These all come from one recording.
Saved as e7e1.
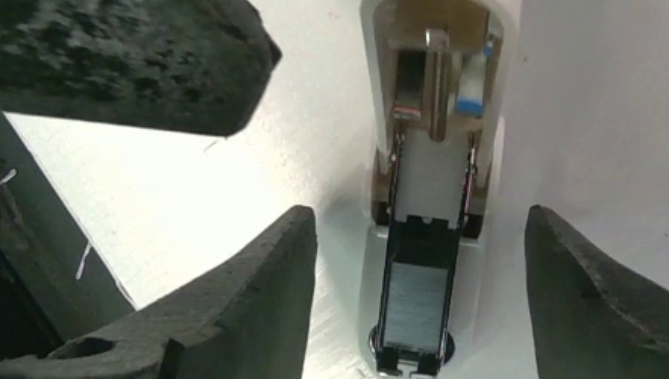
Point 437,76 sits 101 mm from the camera.
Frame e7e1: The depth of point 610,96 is 142 mm.
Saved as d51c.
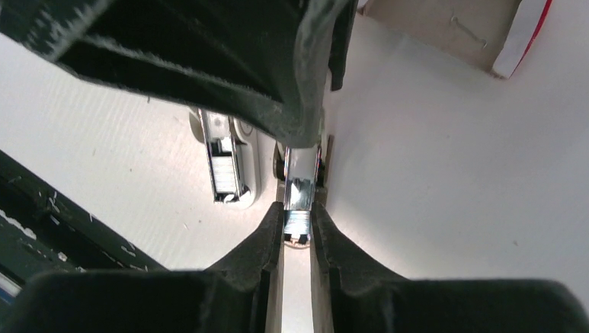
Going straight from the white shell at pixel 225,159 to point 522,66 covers 149 mm.
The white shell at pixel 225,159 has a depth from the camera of 170 mm.
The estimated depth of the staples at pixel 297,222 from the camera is 156 mm.
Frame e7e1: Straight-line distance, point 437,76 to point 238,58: 50 mm.
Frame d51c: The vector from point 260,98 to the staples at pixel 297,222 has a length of 83 mm.
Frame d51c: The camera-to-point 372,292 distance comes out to 36 mm.
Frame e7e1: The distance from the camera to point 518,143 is 148 mm.
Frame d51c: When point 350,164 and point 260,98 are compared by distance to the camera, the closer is point 260,98.
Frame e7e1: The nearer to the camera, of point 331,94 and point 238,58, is point 238,58.
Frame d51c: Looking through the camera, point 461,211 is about 166 mm away.
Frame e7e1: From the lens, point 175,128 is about 64 mm away.
